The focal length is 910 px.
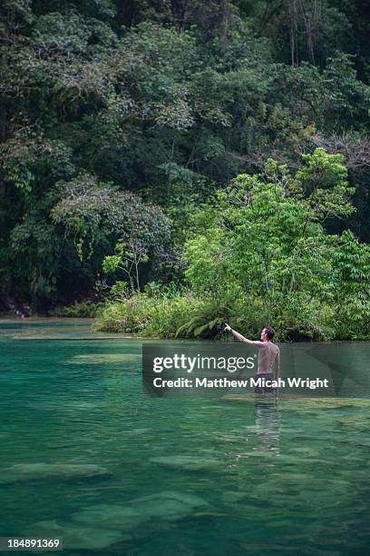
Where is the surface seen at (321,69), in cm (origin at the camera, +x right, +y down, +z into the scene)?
(631, -962, 4212)

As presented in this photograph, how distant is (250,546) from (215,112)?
3098 centimetres

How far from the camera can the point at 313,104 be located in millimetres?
39375

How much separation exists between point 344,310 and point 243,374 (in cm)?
688

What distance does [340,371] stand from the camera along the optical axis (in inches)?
650

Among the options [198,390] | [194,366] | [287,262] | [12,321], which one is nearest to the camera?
[198,390]

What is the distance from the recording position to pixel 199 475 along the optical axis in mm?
7898

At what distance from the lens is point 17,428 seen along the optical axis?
1045 cm

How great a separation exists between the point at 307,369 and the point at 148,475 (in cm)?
971

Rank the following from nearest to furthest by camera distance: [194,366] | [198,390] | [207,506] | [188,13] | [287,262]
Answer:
[207,506], [198,390], [194,366], [287,262], [188,13]

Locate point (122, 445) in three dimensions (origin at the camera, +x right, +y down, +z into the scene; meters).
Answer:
(-0.64, 1.72, 9.36)

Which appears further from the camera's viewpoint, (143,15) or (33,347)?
(143,15)

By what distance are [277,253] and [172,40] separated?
15465 millimetres

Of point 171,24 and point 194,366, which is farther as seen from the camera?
point 171,24

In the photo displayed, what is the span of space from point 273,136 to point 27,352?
22052 mm

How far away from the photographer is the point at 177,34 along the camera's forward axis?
3716 centimetres

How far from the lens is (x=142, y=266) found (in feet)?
121

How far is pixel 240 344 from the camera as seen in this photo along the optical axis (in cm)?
2292

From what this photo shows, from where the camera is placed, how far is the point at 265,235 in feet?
78.7

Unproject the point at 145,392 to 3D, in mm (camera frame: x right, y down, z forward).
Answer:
(-597, 1736, 13797)

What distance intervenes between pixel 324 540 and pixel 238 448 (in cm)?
328

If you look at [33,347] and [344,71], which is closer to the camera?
[33,347]

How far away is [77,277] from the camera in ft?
128
